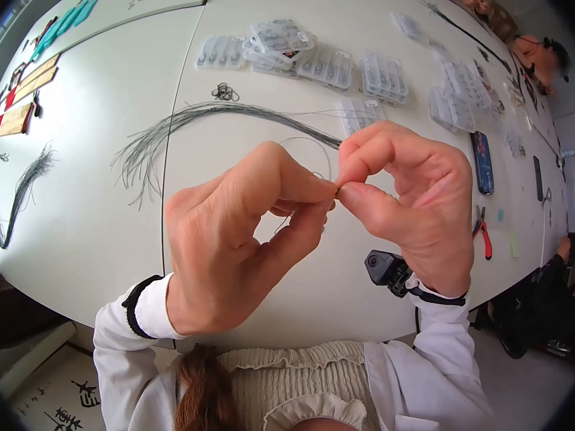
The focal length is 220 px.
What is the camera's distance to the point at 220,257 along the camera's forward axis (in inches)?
2.93

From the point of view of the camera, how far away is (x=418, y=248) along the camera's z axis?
9.2cm

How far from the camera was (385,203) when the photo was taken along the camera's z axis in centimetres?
8.9

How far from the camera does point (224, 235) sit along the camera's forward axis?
0.234 ft

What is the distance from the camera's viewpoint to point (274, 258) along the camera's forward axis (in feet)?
0.33

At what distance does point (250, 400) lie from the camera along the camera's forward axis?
0.482 feet

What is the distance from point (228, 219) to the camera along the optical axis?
0.235 feet

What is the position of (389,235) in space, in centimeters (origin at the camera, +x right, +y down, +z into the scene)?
(4.6, 0.9, 9.1)

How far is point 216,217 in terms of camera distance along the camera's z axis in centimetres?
7.1

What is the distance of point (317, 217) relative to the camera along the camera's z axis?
0.10 meters
